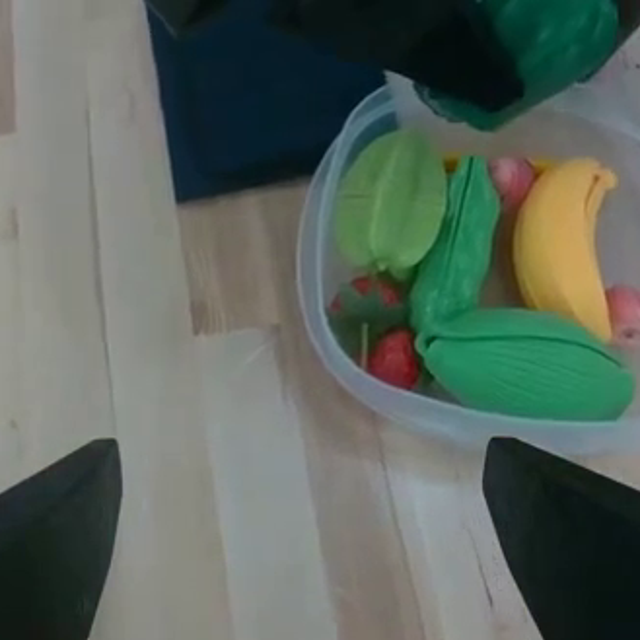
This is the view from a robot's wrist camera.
est. length of the produce seen at x=518, y=360 ... 90 mm.
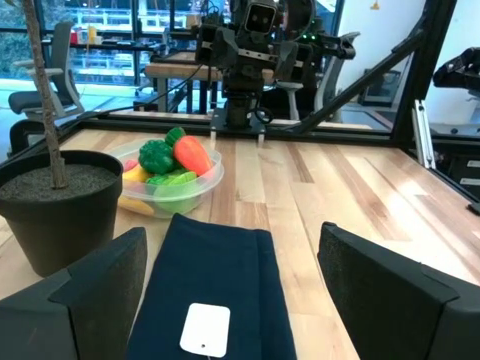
est. length of the orange toy carrot ... 60 mm.
